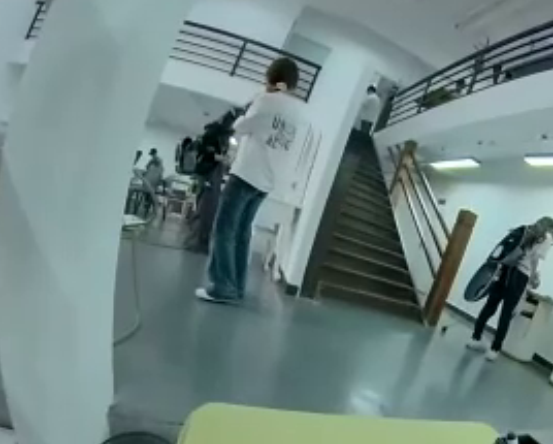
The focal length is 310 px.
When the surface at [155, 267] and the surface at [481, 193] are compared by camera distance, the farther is the surface at [481, 193].
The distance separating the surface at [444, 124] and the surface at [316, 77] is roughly 2.60 m.
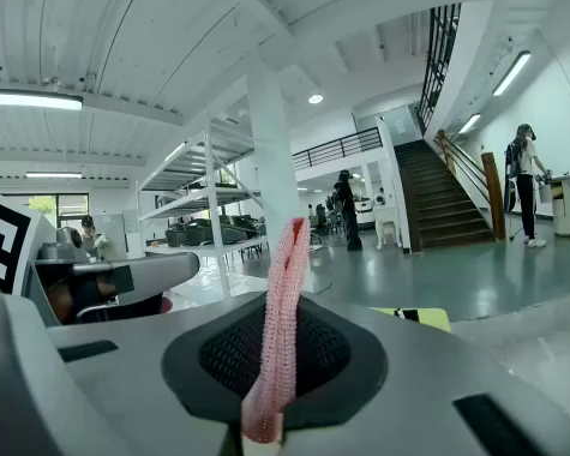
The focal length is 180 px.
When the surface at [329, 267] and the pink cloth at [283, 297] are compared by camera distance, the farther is the surface at [329, 267].
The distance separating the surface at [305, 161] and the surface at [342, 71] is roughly 3.33 m.
